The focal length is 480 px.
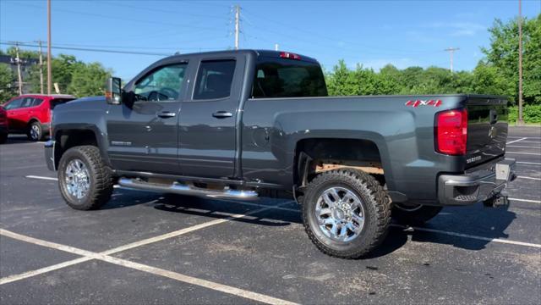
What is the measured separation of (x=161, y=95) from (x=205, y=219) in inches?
66.2

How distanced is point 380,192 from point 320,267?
0.88 metres

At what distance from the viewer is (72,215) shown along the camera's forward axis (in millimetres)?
6414

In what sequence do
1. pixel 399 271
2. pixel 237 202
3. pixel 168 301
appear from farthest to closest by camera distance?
pixel 237 202 → pixel 399 271 → pixel 168 301

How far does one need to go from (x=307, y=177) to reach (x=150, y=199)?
338 centimetres

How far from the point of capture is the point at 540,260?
15.0 ft

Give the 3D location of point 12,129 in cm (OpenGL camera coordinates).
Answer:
(-1019, 92, -1894)

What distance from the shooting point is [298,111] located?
4742 millimetres

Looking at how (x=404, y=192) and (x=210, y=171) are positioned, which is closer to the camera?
(x=404, y=192)

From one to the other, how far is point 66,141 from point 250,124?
3.42 m

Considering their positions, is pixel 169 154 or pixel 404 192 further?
pixel 169 154

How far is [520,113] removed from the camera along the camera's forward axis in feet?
124

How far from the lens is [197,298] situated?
364cm

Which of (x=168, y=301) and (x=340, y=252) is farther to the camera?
(x=340, y=252)

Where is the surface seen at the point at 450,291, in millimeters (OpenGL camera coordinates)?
(1417, -1097, -3785)

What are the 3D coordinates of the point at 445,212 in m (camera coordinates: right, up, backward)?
(2.43, -0.83, -6.65)

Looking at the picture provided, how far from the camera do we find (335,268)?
4.34 meters

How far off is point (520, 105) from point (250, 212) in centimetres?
3661

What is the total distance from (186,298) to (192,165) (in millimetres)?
2213

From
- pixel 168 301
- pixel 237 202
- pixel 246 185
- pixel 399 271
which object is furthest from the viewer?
pixel 237 202

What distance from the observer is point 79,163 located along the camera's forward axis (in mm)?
6707

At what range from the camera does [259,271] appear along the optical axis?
13.9 ft

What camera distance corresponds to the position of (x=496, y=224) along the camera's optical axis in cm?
599
